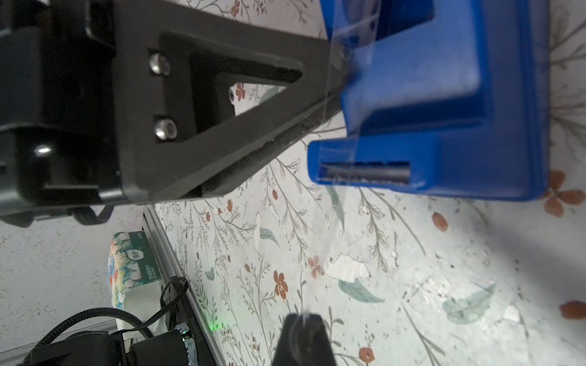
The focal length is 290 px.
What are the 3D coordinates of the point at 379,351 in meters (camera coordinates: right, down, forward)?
(0.046, 0.083, 0.158)

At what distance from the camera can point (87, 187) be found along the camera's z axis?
0.303 feet

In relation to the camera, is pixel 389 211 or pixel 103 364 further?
pixel 103 364

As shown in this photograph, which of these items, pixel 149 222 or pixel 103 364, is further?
pixel 149 222

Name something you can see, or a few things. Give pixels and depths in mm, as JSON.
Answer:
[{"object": "tissue pack", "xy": [137, 267], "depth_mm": 466}]

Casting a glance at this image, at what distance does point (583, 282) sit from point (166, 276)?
48.9 centimetres

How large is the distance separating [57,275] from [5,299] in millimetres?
75

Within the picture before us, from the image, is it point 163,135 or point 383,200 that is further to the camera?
point 383,200

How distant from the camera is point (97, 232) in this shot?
56.3 cm

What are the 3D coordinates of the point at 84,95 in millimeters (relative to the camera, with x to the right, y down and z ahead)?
(-61, -24, 87)

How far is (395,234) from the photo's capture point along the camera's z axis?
0.147m

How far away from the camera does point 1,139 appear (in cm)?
8.1

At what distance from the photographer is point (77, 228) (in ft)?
1.781

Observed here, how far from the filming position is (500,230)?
110 millimetres

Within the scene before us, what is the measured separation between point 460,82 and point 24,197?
0.120 metres

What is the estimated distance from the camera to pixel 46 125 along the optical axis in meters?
0.079

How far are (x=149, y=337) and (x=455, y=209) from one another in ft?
1.198

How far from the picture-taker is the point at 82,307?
1.981 feet
